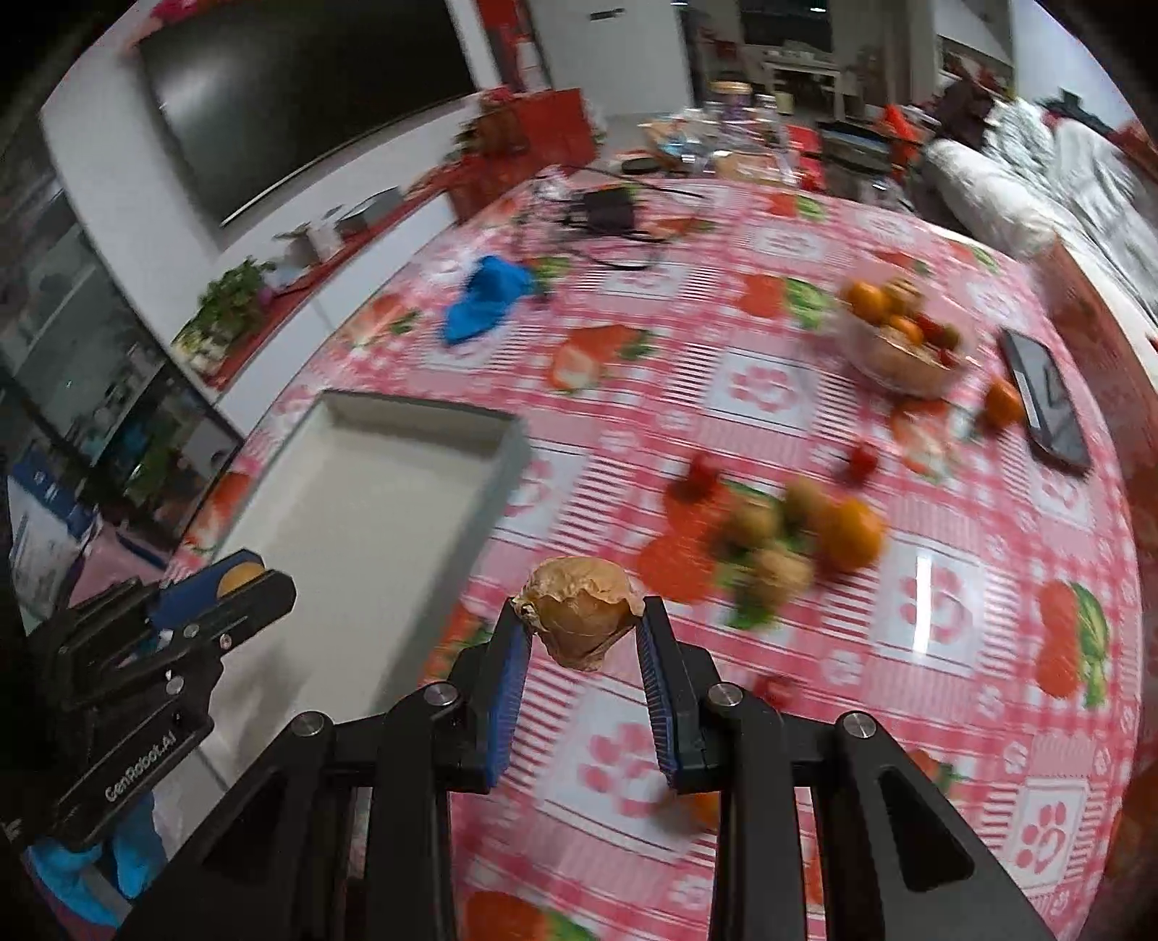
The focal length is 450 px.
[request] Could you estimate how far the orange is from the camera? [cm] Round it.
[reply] 18 cm
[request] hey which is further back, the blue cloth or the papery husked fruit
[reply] the blue cloth
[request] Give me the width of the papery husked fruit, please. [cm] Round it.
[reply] 3 cm
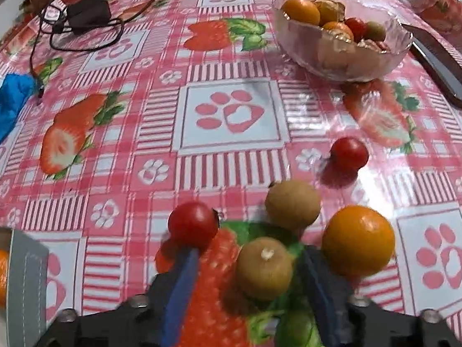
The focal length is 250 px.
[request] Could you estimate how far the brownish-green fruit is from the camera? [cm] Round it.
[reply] 10 cm
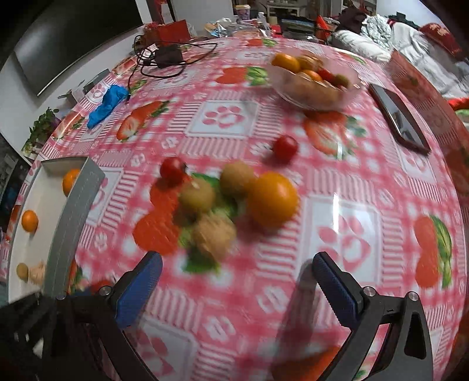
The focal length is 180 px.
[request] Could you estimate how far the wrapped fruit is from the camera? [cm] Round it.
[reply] 10 cm
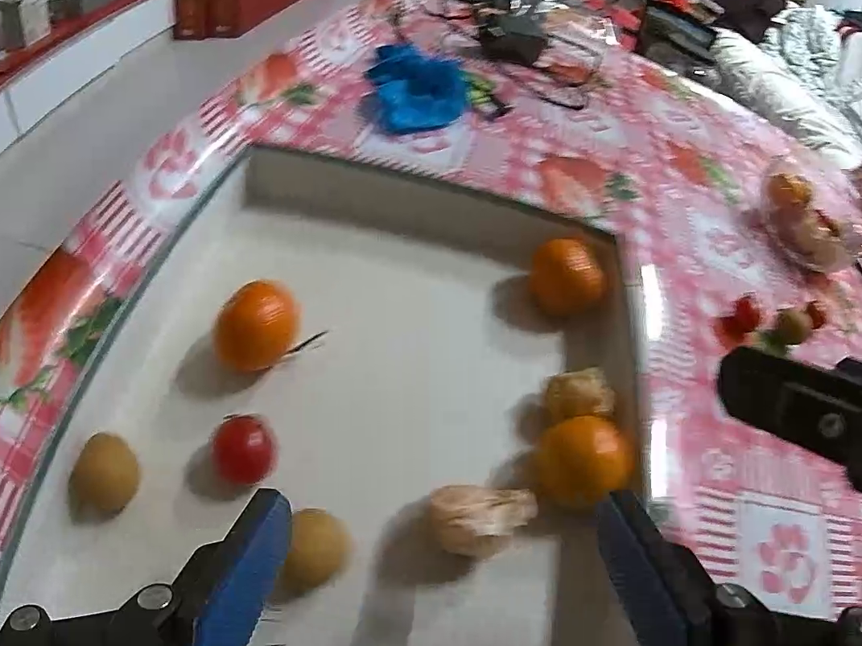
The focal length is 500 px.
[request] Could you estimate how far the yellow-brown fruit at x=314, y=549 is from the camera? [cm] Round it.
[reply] 14 cm
